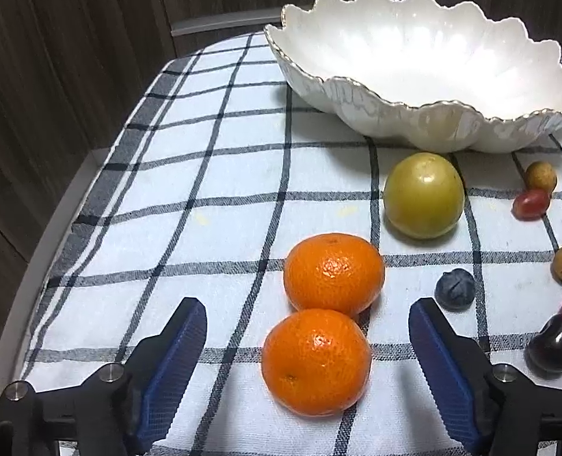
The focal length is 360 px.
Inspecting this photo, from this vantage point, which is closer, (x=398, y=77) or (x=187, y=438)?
(x=187, y=438)

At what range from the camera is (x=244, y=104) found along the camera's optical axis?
0.311 m

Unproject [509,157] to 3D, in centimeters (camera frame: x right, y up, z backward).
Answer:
(18.0, 5.5, -23.5)

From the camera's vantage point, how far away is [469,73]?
0.317m

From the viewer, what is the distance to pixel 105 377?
0.244 feet

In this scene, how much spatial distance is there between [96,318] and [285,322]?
118 mm

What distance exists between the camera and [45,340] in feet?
0.554

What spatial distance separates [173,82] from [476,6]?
1.191ft

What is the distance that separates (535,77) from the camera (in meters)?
0.257

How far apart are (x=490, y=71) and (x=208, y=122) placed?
29.8 centimetres

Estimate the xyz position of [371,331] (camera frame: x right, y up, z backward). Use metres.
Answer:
(0.043, -0.051, -0.164)

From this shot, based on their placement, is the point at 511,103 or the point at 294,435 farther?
the point at 511,103

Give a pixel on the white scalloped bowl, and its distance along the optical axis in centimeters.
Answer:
(427, 73), 31.8 centimeters

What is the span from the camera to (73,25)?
689 millimetres

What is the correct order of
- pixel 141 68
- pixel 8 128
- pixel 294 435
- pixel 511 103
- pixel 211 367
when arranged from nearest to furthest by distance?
pixel 294 435
pixel 211 367
pixel 511 103
pixel 8 128
pixel 141 68

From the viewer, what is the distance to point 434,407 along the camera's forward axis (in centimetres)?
13.4

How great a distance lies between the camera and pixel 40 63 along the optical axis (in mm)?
718

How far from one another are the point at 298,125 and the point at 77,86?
874mm
